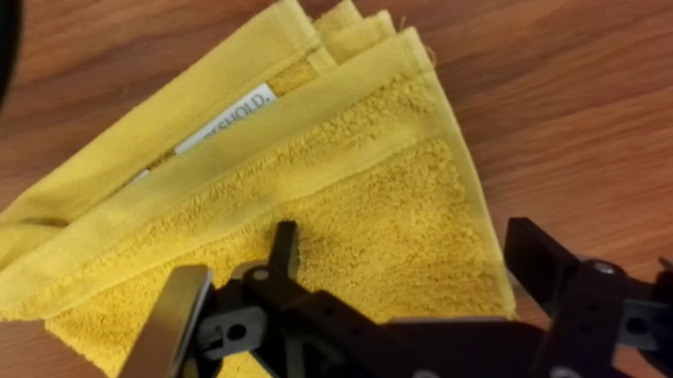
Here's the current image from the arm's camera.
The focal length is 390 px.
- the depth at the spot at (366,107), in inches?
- 5.7 inches
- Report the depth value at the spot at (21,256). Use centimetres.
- 16.2 centimetres
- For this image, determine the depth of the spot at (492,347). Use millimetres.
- 87 millimetres
